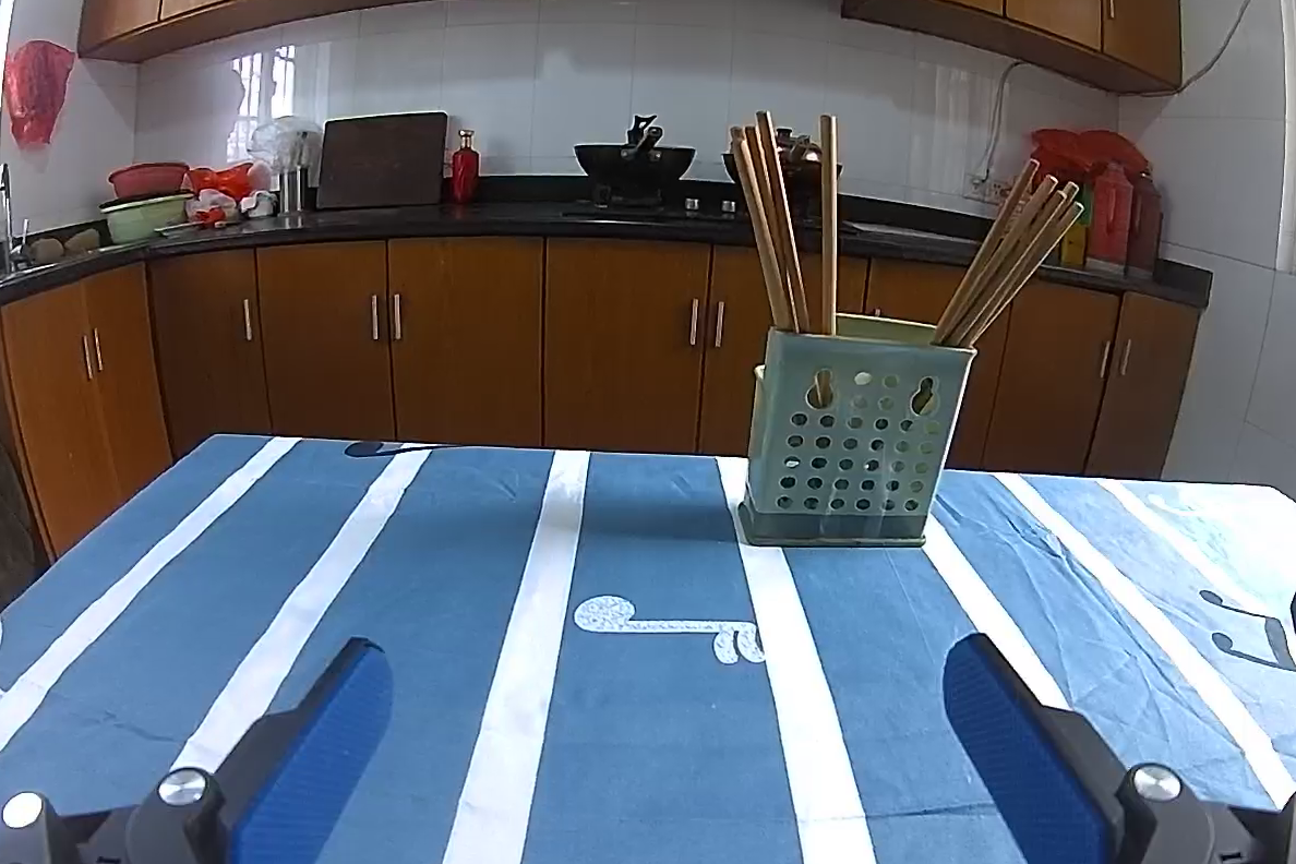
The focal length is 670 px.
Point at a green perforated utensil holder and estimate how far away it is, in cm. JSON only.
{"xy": [851, 415], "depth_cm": 40.3}
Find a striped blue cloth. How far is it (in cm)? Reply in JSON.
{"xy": [670, 863], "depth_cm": 21.4}
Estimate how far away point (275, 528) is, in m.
0.401
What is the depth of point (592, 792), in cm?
24.3
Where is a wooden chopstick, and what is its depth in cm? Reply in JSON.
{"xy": [736, 144], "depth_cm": 30.1}
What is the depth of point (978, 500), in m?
0.524
